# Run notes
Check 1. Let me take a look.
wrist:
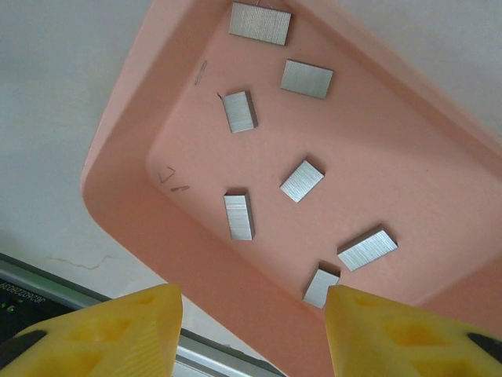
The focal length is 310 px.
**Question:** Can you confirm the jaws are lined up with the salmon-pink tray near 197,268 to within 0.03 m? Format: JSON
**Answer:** {"result": false}

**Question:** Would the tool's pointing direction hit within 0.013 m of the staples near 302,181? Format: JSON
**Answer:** {"result": false}

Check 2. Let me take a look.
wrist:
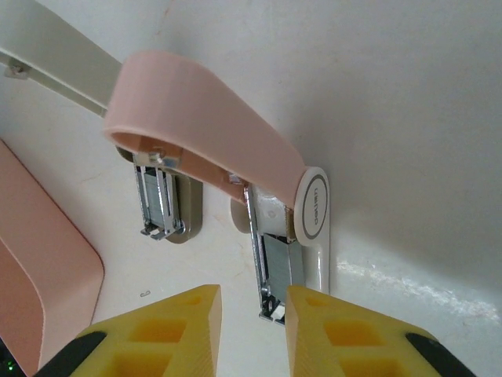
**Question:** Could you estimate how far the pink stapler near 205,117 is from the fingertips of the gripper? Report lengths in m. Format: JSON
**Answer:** {"result_m": 0.059}

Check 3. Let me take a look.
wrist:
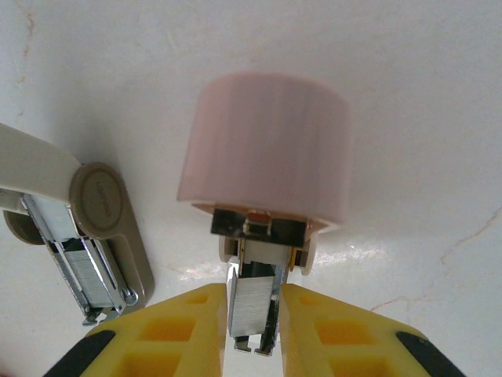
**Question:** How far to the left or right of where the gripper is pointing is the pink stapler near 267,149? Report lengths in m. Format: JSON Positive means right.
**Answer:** {"right_m": 0.003}

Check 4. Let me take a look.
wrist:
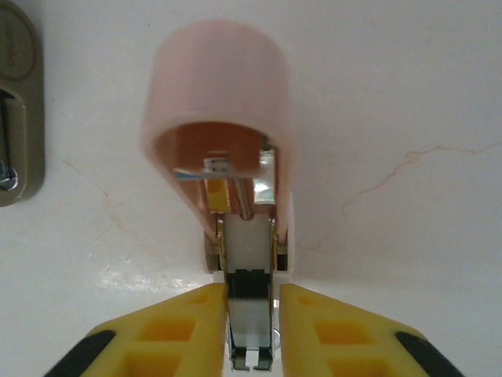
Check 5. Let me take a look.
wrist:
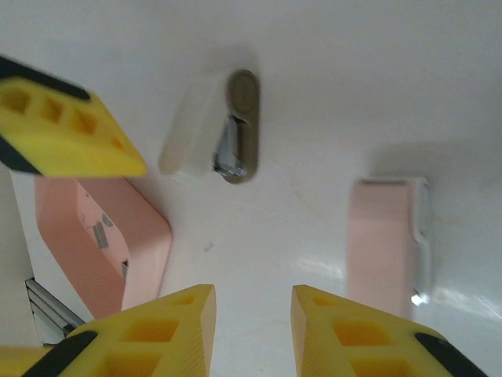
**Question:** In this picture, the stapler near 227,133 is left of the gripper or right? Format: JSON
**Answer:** {"result": "left"}

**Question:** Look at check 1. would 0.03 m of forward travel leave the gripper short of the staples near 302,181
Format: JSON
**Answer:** {"result": true}

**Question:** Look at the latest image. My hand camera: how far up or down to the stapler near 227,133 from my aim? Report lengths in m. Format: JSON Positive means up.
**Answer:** {"up_m": 0.023}

